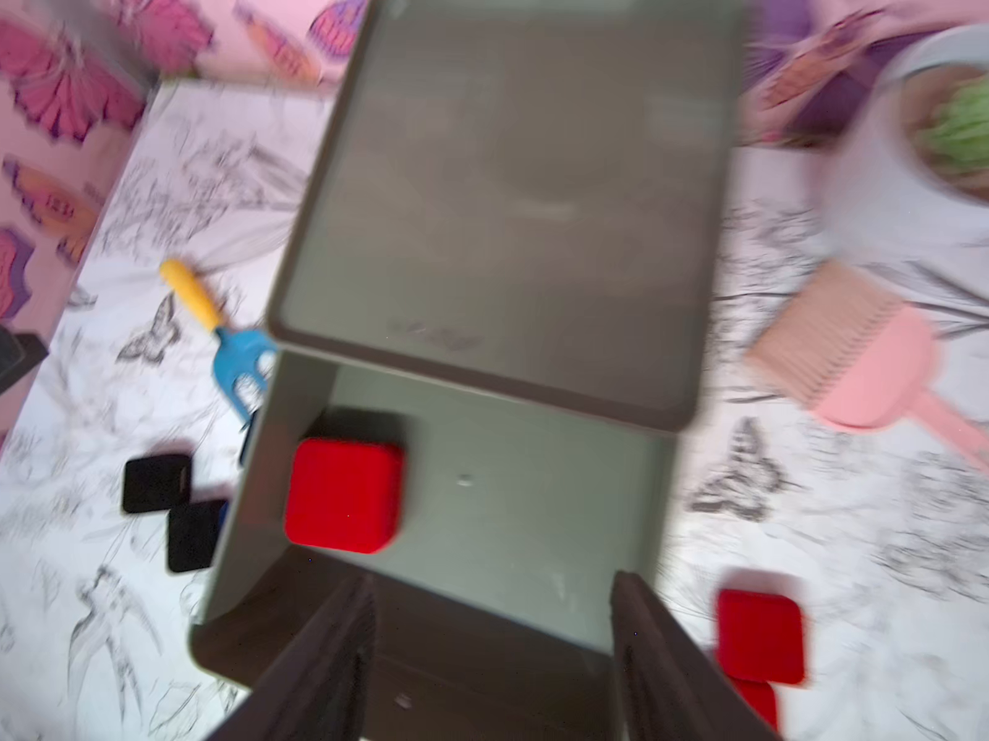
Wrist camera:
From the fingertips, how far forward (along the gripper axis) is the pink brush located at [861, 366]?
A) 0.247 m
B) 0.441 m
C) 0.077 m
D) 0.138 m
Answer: A
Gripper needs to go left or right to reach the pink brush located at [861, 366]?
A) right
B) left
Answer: A
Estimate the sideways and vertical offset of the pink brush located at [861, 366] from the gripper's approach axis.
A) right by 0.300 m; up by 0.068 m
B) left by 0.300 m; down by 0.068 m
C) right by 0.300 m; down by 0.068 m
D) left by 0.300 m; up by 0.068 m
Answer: C
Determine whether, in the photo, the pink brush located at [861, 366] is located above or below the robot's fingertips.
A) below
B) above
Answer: B
